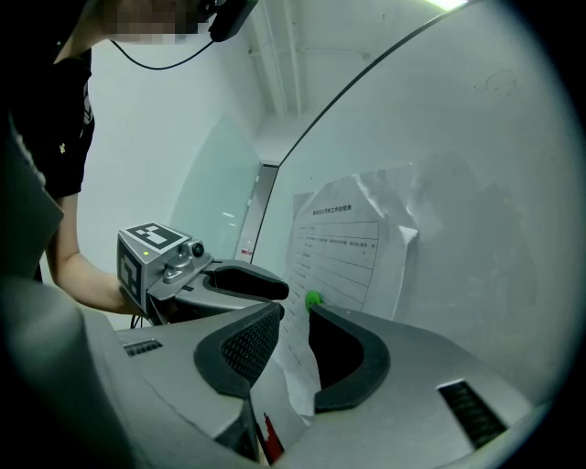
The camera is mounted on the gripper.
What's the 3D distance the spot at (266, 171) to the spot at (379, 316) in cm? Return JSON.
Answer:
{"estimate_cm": 195}
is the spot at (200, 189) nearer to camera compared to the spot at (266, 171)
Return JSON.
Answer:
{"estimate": true}
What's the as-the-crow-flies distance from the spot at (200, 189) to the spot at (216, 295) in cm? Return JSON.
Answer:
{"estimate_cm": 124}
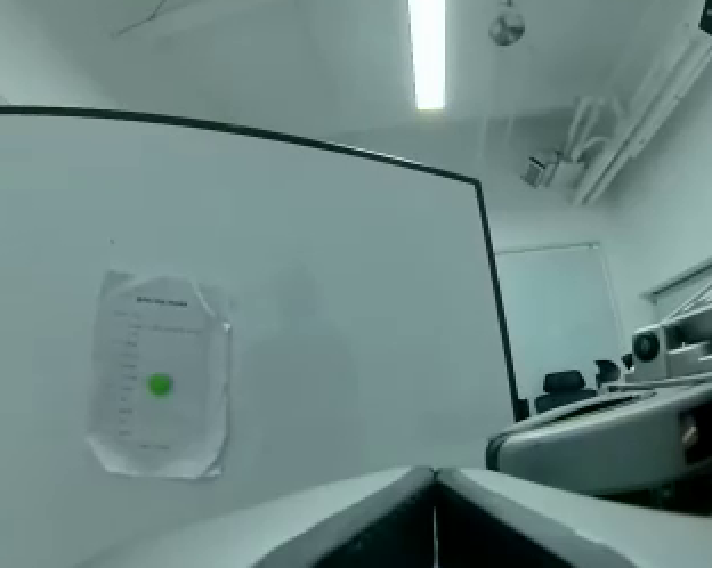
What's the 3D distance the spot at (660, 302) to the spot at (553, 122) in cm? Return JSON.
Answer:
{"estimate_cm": 192}
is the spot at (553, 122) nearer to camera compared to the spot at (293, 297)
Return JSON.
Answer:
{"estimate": false}
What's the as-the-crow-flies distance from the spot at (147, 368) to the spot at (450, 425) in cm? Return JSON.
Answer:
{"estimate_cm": 50}
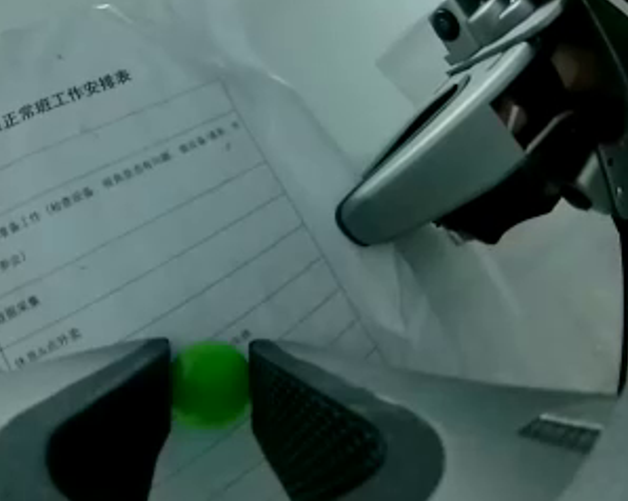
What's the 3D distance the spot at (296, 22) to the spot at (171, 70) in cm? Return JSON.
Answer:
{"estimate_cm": 12}
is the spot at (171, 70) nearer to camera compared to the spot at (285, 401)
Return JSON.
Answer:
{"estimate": false}
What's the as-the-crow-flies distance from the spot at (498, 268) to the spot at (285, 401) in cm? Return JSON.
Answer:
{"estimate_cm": 20}
